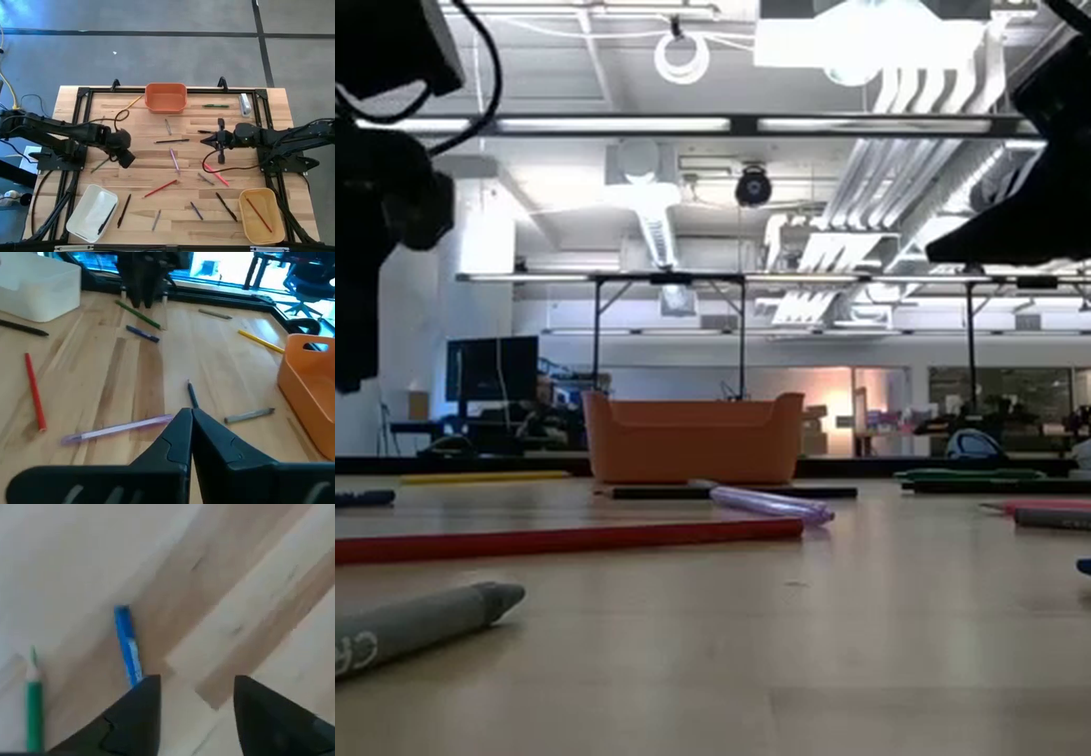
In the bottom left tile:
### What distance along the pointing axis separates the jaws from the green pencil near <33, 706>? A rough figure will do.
37mm

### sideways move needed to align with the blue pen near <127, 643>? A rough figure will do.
left 33mm

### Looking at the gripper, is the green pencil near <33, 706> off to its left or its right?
left

